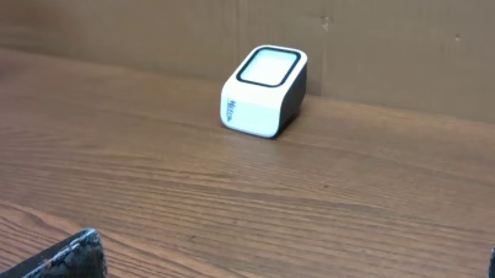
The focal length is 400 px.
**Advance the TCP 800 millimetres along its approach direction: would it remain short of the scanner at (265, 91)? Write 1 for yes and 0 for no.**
0

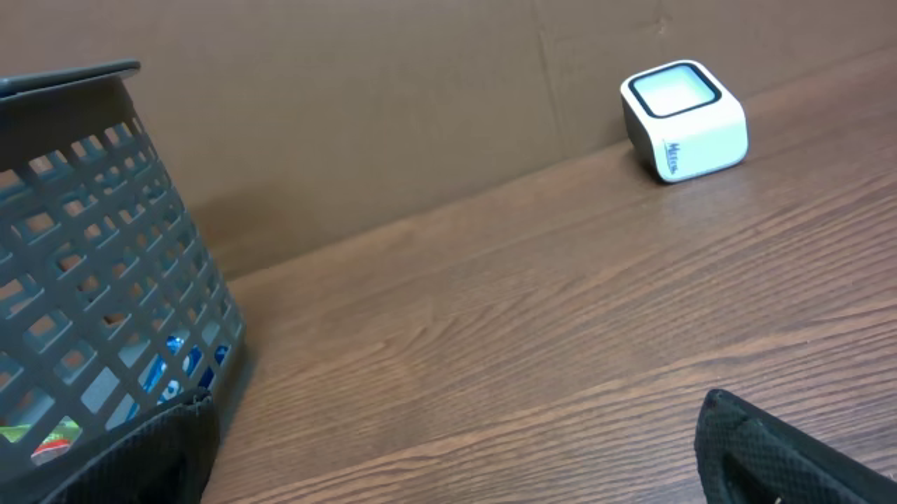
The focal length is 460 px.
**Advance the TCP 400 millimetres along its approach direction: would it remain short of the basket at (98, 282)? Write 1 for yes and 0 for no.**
0

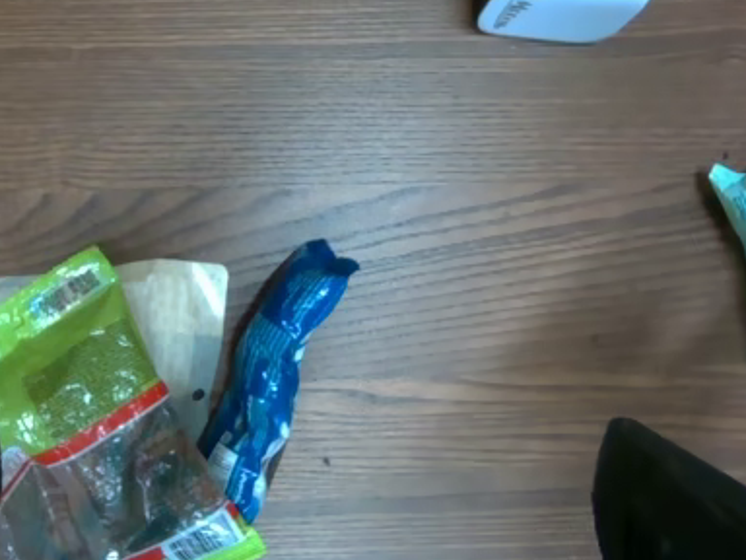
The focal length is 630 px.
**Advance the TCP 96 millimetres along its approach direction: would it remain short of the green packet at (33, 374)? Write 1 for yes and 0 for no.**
1

